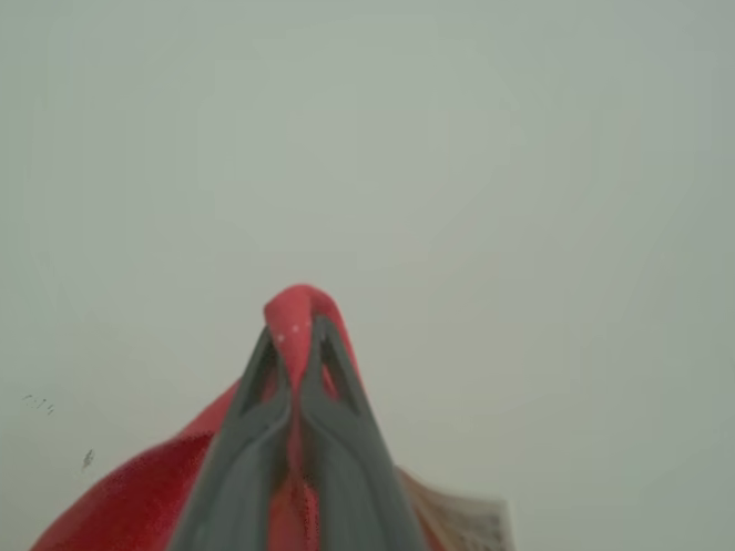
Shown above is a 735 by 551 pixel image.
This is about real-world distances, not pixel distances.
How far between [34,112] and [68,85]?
0.020 metres

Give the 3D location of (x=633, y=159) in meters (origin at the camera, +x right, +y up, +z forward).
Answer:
(0.168, 0.073, 0.371)

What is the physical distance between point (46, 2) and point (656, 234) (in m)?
0.377

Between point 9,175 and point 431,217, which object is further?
point 431,217

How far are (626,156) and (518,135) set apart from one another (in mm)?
92

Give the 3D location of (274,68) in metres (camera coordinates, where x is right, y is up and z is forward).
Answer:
(-0.045, 0.101, 0.266)

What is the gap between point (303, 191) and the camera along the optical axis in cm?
27.2

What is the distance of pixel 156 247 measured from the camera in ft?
0.803

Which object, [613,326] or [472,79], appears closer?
[472,79]

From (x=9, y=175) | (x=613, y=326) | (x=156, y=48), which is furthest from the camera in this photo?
(x=613, y=326)

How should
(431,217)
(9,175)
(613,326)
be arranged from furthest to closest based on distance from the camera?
(613,326) > (431,217) > (9,175)

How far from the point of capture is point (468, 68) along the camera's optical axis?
30.5 cm

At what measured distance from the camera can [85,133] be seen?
23.2 centimetres

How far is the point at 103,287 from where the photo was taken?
9.31 inches

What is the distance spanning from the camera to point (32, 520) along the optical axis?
0.233m

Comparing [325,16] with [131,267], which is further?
[325,16]

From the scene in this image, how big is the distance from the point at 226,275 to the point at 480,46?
7.24 inches

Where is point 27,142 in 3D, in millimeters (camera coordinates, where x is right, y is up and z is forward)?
(-149, 60, 222)

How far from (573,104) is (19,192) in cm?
30.5

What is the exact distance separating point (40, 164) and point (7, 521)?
0.562 ft

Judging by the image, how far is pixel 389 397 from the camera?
1.003ft

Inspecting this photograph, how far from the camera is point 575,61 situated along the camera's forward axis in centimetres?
34.6

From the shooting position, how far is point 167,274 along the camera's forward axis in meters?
0.249
